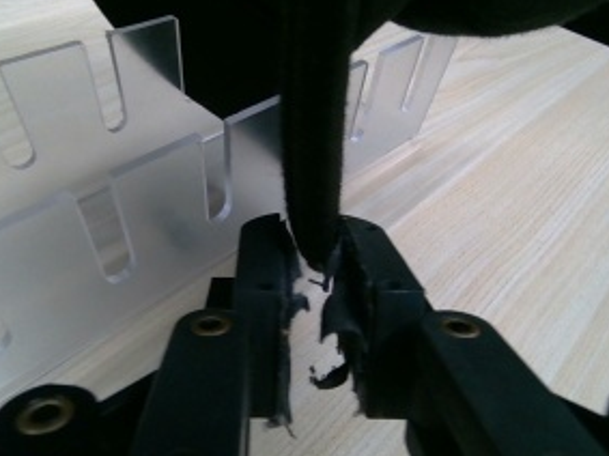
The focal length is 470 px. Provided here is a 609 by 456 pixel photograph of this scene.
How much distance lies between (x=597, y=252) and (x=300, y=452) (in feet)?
0.573

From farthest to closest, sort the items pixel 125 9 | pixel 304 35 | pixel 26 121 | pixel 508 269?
pixel 508 269 → pixel 125 9 → pixel 26 121 → pixel 304 35

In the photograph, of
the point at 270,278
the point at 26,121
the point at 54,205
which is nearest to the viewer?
the point at 270,278

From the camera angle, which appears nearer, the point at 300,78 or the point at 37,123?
the point at 300,78

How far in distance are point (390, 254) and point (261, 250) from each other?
0.083 ft

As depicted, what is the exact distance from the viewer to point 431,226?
225 mm

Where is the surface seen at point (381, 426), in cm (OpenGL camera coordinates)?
(2.5, -6.6, -15.5)

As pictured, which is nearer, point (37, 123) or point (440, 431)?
point (440, 431)

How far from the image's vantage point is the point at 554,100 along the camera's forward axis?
33.2cm

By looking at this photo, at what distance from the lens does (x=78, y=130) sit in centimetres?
17.2

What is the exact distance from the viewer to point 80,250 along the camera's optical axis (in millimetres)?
120

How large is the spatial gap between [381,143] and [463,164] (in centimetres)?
6.4

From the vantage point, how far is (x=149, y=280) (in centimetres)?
15.1

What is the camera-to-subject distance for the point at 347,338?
0.282 feet

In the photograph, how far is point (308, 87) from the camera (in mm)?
68

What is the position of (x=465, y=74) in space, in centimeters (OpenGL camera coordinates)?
(11.3, 10.8, -33.9)

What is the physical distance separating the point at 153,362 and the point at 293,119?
115mm

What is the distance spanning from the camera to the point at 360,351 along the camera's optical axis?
84 mm

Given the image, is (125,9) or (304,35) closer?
(304,35)

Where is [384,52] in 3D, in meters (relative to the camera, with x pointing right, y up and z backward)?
(0.030, 0.066, -0.179)

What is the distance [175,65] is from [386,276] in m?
0.146

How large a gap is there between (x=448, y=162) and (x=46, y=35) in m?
0.262

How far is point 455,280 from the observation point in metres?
0.204
